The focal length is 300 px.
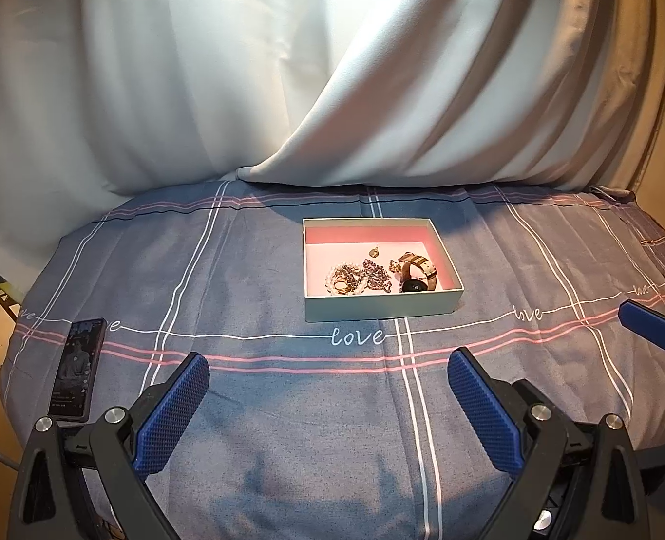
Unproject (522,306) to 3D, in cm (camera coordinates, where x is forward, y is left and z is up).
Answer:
(37.4, -28.1, -5.5)

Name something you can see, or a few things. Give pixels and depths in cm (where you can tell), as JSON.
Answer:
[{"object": "bed", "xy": [280, 425], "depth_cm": 26.4}, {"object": "watch", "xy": [419, 274]}, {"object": "small pendant", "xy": [374, 250], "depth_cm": 46.3}, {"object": "phone", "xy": [76, 369]}, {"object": "shallow box", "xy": [380, 304], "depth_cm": 35.2}]

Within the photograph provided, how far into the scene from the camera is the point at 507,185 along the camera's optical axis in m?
0.61

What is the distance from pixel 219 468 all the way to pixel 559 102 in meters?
0.75

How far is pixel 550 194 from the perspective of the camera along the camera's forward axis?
0.59 meters

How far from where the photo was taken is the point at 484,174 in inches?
21.13

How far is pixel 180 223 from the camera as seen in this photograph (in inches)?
20.37

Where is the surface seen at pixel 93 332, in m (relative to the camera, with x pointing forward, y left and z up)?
(0.321, 0.343, -0.091)

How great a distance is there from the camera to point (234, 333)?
35.1 cm

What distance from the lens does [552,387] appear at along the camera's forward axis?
0.897ft

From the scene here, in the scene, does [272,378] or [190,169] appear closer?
[272,378]

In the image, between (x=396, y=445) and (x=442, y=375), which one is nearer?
(x=396, y=445)

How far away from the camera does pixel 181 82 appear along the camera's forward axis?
35.6 cm

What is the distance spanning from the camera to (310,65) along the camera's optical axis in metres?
0.41

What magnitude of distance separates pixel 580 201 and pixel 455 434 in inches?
28.36

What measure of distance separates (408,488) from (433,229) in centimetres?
35.5

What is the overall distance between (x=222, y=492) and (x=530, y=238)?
0.61m
